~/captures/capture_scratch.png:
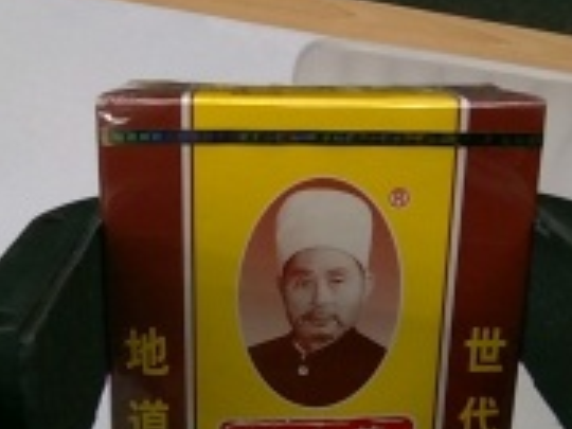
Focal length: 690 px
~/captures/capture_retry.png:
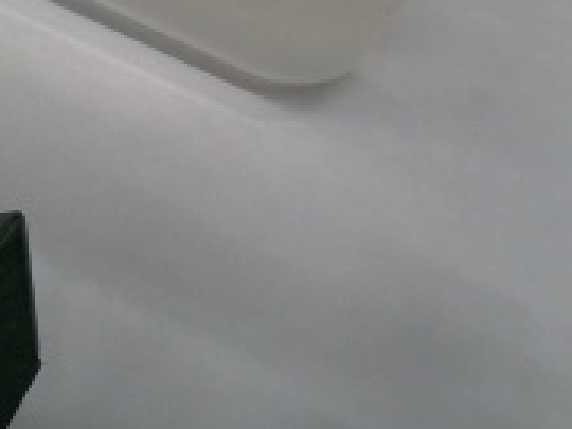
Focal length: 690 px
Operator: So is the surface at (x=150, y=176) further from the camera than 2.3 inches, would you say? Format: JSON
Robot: {"result": true}
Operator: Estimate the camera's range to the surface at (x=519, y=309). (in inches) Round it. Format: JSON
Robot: {"result_in": 6}
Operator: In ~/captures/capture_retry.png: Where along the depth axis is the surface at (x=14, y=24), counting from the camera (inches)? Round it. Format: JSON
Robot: {"result_in": 6}
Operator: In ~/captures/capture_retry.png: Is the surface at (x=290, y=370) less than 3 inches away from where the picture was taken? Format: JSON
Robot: {"result": false}
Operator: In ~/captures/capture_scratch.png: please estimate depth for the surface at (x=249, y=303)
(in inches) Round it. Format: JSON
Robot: {"result_in": 4}
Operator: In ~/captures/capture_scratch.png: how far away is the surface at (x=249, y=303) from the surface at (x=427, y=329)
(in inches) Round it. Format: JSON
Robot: {"result_in": 1}
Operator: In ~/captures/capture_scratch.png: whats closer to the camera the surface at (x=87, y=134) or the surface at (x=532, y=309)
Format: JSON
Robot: {"result": "surface at (x=532, y=309)"}
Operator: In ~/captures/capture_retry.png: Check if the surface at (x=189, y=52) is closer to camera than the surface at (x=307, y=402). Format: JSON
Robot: {"result": false}
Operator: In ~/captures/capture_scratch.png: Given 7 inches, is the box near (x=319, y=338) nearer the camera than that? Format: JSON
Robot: {"result": true}
